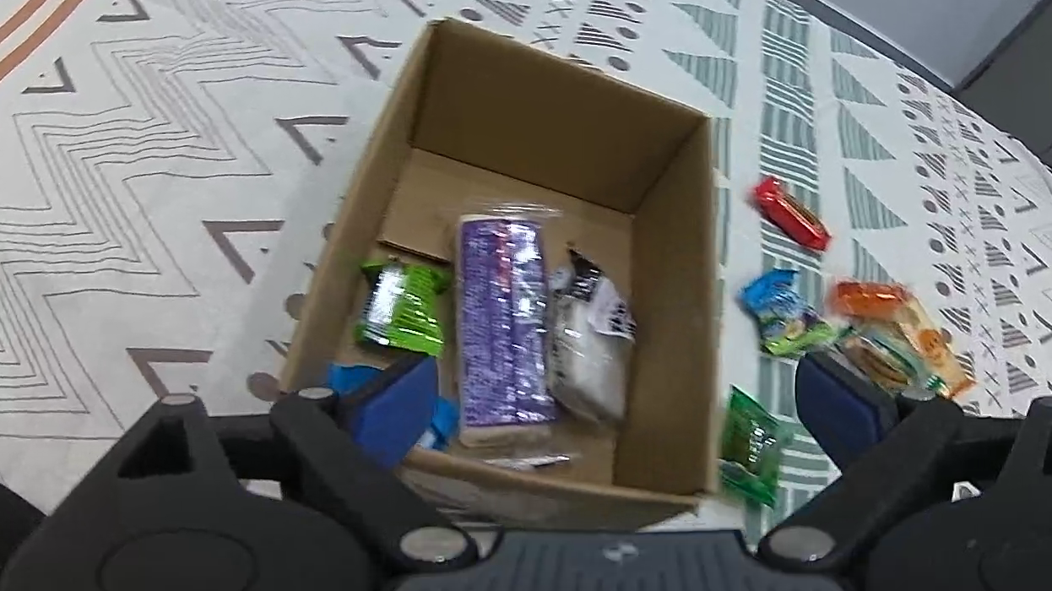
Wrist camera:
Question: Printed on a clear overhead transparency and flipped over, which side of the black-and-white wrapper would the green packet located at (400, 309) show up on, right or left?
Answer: Right

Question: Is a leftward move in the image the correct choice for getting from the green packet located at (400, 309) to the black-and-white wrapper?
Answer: No

